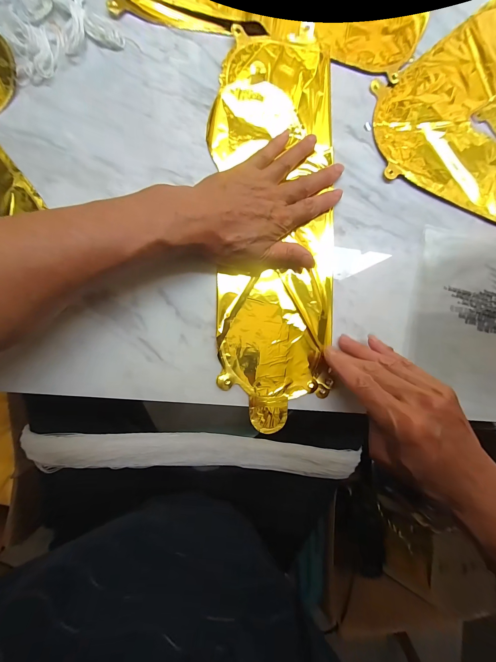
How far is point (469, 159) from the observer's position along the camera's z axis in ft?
1.08

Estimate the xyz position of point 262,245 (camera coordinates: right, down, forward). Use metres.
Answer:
(0.014, -0.083, 0.260)

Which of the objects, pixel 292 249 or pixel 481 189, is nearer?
pixel 292 249

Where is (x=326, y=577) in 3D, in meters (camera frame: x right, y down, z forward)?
(0.168, 0.527, 0.574)

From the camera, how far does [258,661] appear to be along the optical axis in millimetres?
196

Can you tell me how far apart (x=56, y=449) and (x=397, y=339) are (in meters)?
0.48

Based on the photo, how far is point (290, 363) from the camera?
28.6 centimetres

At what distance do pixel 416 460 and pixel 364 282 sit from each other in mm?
182

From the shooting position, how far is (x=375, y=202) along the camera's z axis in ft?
1.03

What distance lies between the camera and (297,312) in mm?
292

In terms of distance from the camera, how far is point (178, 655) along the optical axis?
0.606ft

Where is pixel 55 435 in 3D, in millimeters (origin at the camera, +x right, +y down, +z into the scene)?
(-278, 150, 386)

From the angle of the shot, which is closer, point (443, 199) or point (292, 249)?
point (292, 249)

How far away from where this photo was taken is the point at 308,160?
30.1 cm

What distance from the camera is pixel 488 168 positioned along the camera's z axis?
33.1cm

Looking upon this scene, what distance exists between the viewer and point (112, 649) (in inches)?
6.73

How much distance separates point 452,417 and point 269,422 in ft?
0.51

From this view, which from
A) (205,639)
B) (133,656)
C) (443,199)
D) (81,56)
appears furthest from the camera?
(443,199)

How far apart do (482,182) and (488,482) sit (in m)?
0.34

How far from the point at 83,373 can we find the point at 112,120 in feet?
0.84

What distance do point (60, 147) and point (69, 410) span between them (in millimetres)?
367

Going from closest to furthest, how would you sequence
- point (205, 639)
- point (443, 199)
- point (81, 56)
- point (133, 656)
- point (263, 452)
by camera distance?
point (133, 656) < point (205, 639) < point (81, 56) < point (443, 199) < point (263, 452)

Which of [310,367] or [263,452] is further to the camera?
[263,452]
